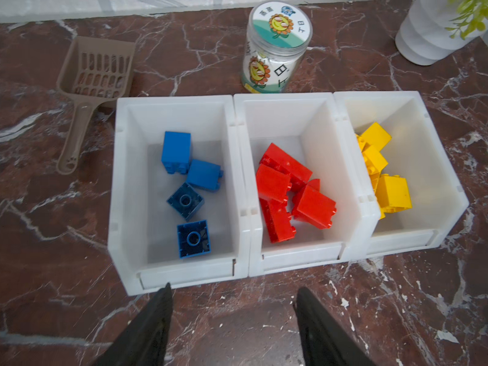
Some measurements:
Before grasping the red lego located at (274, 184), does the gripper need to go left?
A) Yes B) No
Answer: B
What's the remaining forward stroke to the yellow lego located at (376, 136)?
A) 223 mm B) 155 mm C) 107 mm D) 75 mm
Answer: A
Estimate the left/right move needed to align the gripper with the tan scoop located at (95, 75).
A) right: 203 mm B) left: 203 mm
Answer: B
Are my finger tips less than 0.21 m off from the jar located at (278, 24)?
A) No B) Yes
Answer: A
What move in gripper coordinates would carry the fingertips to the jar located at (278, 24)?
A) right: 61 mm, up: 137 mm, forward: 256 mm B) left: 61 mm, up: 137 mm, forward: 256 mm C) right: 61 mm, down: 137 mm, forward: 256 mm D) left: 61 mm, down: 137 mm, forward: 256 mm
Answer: A
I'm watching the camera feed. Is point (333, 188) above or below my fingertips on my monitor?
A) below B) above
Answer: B
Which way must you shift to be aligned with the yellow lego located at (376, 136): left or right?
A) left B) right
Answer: B
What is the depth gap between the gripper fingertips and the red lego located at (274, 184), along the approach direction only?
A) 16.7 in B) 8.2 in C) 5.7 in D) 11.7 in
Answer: C
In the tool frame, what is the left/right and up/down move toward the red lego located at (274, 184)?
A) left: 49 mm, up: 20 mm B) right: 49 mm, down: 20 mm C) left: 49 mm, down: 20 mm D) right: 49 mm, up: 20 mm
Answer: B
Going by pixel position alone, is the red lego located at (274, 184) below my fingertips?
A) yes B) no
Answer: B
